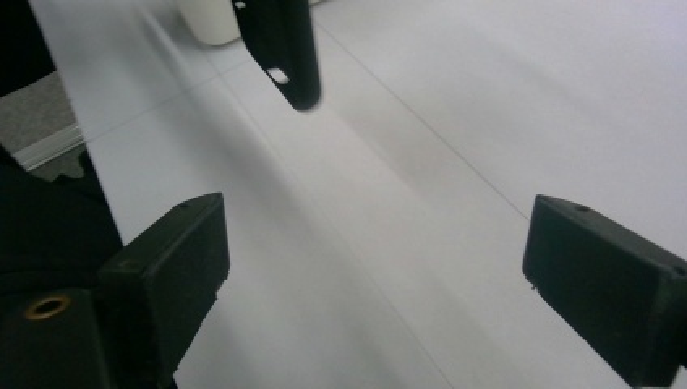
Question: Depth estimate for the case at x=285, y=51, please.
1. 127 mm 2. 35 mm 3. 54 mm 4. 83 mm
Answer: 1

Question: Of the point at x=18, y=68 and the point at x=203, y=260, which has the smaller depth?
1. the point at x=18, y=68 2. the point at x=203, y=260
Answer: 2

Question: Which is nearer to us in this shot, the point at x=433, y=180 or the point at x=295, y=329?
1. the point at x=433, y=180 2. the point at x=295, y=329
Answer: 2

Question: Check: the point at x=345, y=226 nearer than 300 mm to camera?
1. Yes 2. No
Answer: 1

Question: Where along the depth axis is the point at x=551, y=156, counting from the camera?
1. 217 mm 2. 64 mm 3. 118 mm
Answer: 1

